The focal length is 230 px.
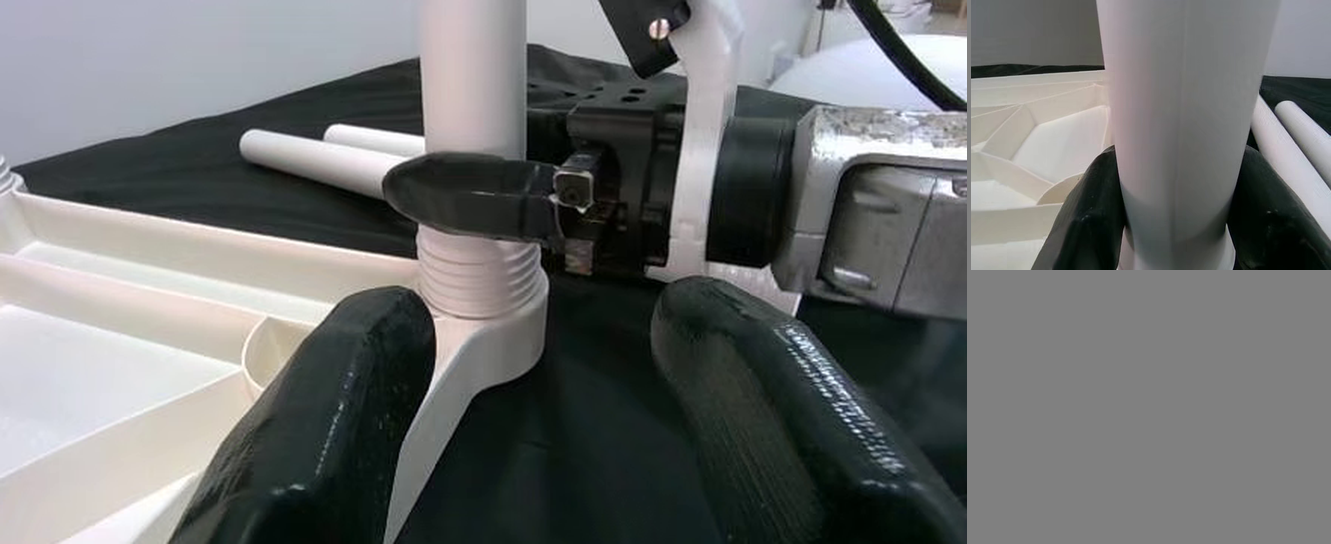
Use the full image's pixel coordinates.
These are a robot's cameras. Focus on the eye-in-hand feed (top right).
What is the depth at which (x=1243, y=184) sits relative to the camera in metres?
0.06

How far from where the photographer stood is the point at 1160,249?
68 mm

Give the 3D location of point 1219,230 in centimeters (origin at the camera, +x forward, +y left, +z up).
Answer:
(6.9, -2.1, -3.0)

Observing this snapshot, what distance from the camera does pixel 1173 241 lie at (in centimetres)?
6.6

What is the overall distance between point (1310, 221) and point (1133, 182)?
4.6 centimetres

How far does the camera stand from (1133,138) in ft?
0.18

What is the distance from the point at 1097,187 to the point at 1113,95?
0.03 metres

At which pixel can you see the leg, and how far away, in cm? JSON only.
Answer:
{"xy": [1187, 124], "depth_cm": 5.2}

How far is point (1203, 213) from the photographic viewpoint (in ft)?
0.20

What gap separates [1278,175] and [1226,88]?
0.104ft

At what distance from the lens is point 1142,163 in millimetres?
56

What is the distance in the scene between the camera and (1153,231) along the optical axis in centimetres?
6.6

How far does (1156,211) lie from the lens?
61 mm

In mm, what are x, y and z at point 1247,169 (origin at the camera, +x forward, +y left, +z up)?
(65, -27, -11)
